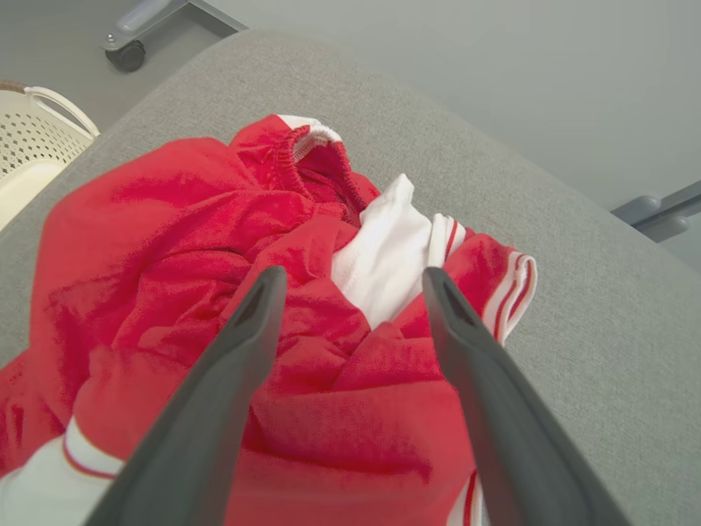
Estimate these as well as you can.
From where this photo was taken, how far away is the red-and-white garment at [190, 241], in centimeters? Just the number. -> 17.3
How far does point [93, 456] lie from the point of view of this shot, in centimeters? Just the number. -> 11.9
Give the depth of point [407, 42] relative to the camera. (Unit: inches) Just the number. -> 22.4
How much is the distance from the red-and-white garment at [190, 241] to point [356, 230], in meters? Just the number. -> 0.080
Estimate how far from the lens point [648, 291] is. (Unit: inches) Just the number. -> 12.6
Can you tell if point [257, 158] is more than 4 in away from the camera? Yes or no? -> Yes
